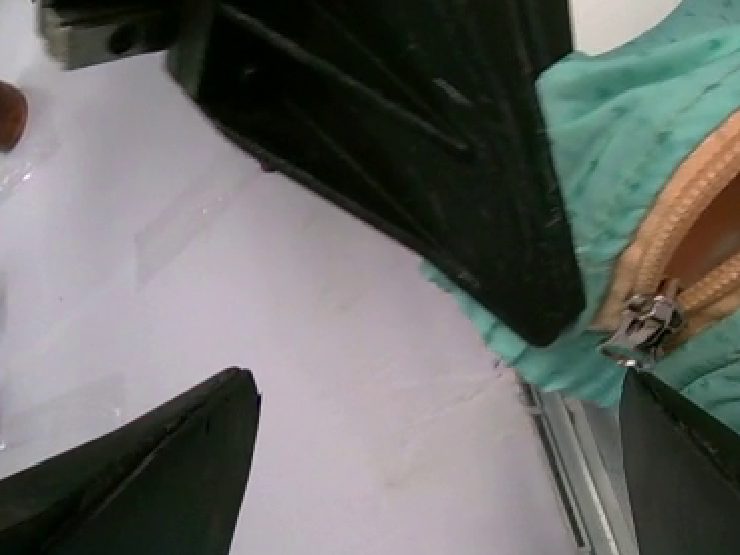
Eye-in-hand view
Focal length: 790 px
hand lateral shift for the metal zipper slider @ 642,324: Right 1.4 in.
